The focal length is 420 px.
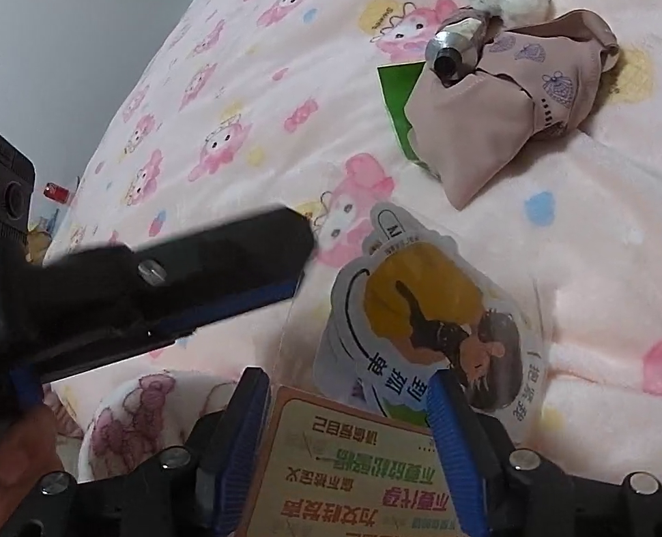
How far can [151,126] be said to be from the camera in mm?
583

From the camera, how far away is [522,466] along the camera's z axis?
0.235 feet

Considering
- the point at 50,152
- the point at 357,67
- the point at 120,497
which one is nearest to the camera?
the point at 120,497

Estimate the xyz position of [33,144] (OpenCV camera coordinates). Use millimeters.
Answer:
(-1451, -607, 1603)

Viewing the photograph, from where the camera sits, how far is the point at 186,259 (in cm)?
9.0

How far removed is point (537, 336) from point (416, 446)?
0.241 ft

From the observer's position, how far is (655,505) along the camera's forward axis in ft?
0.174

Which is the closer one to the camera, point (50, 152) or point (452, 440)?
point (452, 440)

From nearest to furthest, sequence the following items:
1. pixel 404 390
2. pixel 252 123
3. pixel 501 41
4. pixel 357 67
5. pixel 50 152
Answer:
pixel 404 390, pixel 501 41, pixel 357 67, pixel 252 123, pixel 50 152

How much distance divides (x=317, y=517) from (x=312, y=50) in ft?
1.255

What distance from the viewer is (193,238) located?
93 mm

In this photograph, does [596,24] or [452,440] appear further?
[596,24]

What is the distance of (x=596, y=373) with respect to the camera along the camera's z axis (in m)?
0.138

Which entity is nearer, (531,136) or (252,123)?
(531,136)

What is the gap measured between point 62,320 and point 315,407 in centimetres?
6.5

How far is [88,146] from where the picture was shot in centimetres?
177.8

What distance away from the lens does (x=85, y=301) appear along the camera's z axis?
0.073 metres

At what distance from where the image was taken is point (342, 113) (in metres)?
0.302

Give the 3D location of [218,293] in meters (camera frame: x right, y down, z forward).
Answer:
(-0.026, 0.006, 0.093)

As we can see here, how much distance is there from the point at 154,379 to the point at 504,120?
221 mm

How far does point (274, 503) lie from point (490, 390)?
8.1 cm

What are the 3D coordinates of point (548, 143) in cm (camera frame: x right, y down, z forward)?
(10.8, -6.3, 18.4)

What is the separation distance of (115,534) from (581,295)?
0.176m
